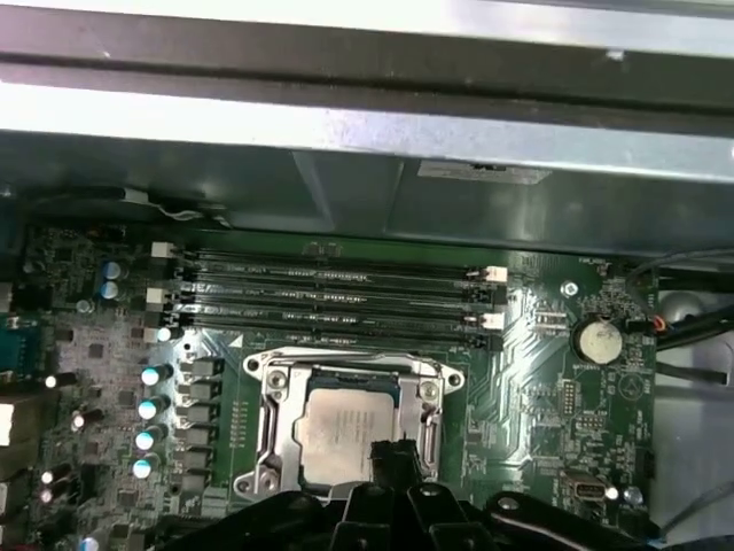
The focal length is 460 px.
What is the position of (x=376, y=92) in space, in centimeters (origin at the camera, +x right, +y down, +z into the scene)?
(0.2, -2.8, 6.7)

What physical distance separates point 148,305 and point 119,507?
0.098 m

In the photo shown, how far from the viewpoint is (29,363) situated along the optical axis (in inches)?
8.33

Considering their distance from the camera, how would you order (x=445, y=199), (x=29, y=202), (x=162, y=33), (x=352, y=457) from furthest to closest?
(x=352, y=457) → (x=29, y=202) → (x=445, y=199) → (x=162, y=33)

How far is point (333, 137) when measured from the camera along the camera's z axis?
0.067 m

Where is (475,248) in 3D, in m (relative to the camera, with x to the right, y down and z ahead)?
(0.052, -0.016, 0.216)

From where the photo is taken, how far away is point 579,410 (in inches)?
8.47

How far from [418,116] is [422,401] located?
0.536 feet

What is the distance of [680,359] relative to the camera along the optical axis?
23.2 cm

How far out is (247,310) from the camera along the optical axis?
21.5 centimetres

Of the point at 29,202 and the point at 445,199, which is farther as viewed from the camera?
the point at 29,202

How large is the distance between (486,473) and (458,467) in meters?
0.014

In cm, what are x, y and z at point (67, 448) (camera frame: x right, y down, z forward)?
(-14.1, 7.9, 21.2)

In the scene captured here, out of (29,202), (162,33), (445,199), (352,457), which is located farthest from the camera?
(352,457)

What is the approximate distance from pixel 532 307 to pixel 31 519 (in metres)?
0.256

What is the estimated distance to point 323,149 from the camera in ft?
0.220

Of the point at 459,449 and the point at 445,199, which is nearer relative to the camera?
the point at 445,199

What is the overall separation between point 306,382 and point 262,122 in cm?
15.8

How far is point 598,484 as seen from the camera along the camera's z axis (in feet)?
0.657

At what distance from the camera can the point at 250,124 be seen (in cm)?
6.7

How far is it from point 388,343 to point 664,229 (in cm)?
12.0

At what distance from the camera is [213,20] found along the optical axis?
6.6cm

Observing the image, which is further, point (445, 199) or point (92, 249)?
point (92, 249)
